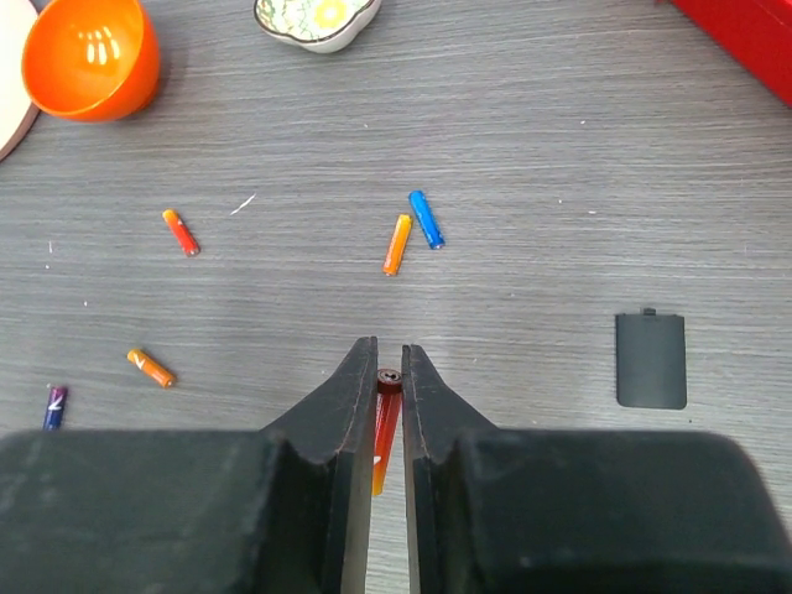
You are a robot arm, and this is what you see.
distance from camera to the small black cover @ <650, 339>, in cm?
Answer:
29.1 cm.
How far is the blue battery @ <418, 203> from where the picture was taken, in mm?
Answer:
334 mm.
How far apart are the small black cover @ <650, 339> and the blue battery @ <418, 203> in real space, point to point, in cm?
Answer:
17.0 cm.
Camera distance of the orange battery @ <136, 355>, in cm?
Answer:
36.8 cm.
